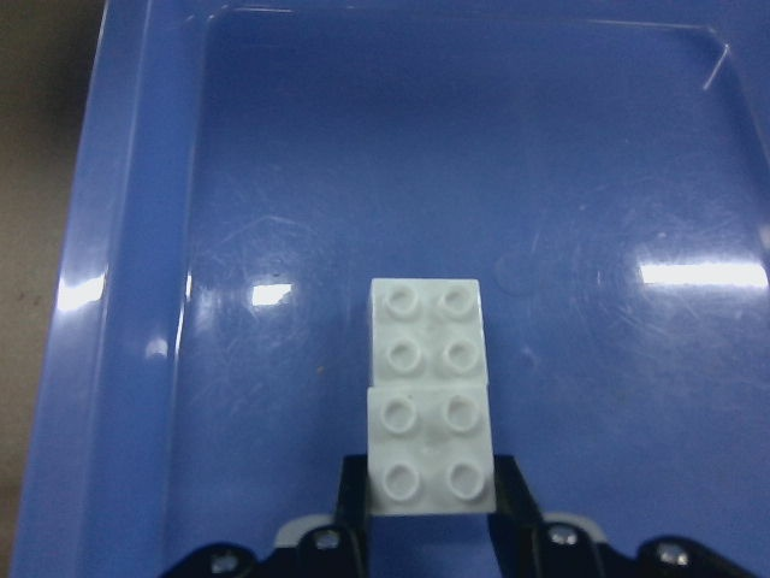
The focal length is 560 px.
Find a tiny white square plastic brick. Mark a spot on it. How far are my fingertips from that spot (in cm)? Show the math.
Where the fingertips would meet: pixel (429, 494), depth ≈ 16.0 cm
Tiny white square plastic brick: pixel (426, 319), depth ≈ 15.9 cm
Ahead = object depth − fingertip depth = 15.9 − 16.0 = -0.1 cm
Right of the fingertips ≈ -0.1 cm
Down from the fingertips ≈ -5.0 cm
Straight-line distance = √(ahead² + right² + down²) = √((-0.1)² + (-0.1)² + (-5.0)²) = 5.0 cm
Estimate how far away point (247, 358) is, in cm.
17.0
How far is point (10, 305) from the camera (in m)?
0.17
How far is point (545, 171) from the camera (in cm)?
20.6
